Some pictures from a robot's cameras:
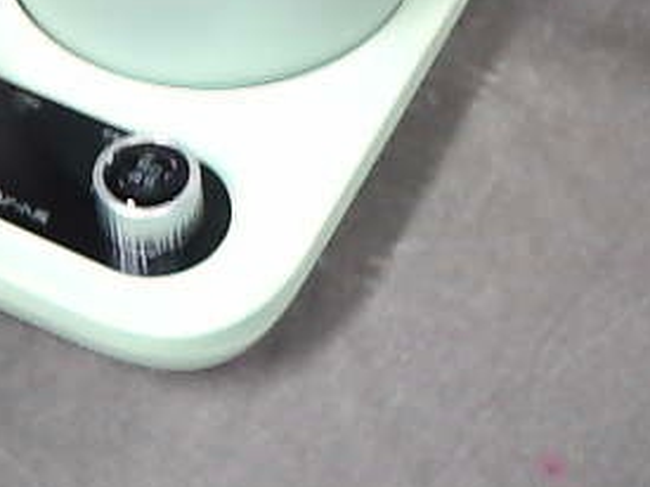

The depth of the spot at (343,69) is 382 millimetres.
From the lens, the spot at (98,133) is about 354 millimetres away.
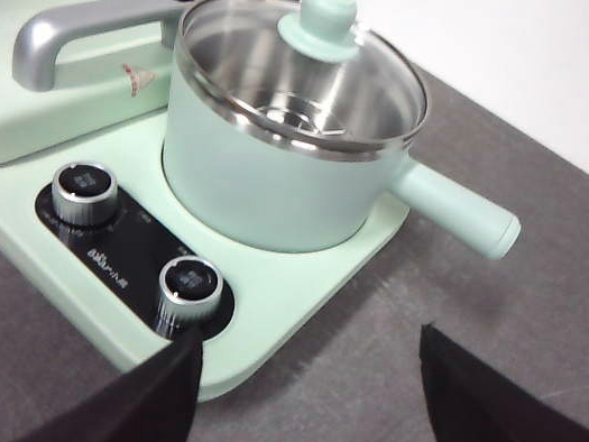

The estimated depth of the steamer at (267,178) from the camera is 277 millimetres.
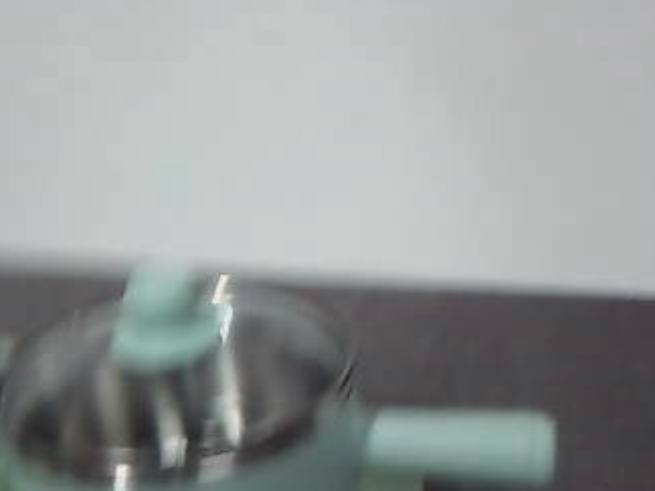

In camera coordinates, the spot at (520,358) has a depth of 670 millimetres.
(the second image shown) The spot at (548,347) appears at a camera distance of 411 millimetres.
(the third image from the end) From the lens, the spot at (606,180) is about 436 millimetres away.
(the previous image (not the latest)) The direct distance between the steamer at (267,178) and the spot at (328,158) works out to 36 millimetres.
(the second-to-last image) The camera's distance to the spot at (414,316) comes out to 391 millimetres.
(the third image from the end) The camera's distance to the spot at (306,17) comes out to 358 millimetres.
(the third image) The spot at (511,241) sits 780 millimetres from the camera.
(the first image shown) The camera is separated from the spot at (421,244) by 410 millimetres.
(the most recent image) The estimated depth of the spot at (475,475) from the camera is 372 millimetres.
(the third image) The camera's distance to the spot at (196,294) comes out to 381 millimetres.
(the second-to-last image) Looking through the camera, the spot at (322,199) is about 289 millimetres away.
